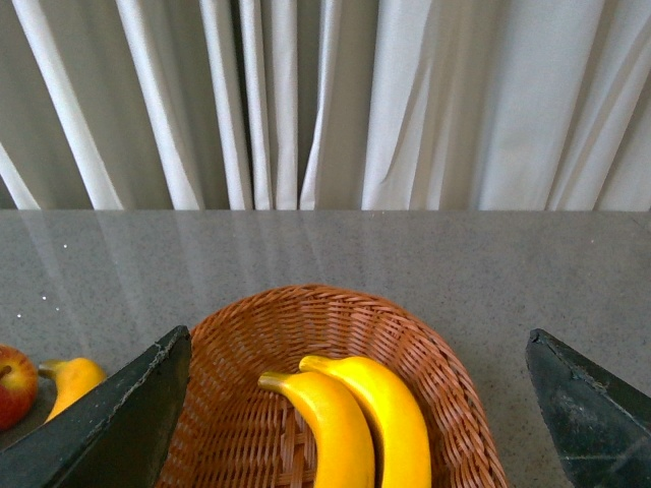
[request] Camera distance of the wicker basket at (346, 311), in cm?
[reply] 37.1 centimetres.
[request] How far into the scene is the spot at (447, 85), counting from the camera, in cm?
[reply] 52.9 centimetres.
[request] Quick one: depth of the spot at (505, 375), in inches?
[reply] 14.6 inches.
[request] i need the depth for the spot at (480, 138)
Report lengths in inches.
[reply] 23.2 inches.
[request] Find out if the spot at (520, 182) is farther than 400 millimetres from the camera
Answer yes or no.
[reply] Yes.
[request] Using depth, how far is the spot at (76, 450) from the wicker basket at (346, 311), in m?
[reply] 0.317 metres.
